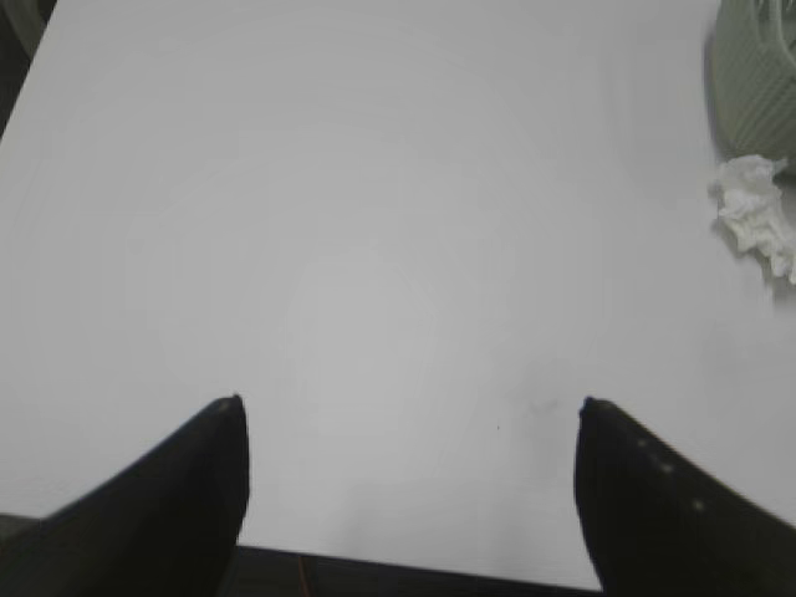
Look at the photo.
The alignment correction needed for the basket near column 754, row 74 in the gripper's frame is 0.196 meters right and 0.061 meters up.
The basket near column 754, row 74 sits 0.337 meters from the gripper's fingertips.
